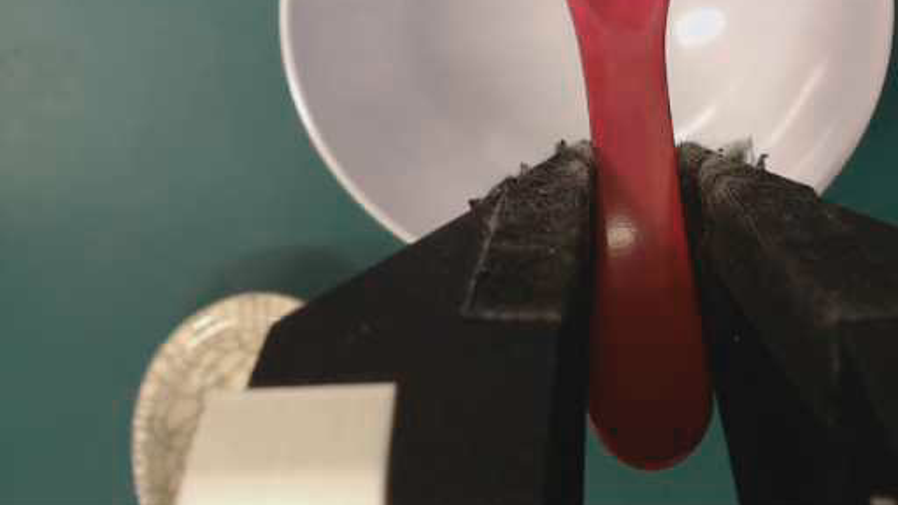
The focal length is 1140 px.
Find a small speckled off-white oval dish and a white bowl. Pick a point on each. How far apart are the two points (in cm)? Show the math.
Small speckled off-white oval dish: pixel (213, 348), depth ≈ 30.2 cm
White bowl: pixel (430, 44), depth ≈ 32.7 cm
Offset across the image ≈ 9.9 cm
Depth offset = 32.7 - 30.2 = 2.5 cm
Distance = √(offset across the image² + depth offset²) = √(9.9² + 2.5²) = 10.2 cm
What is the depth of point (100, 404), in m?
0.321
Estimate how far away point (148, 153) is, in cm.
34.2
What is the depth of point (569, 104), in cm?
33.4
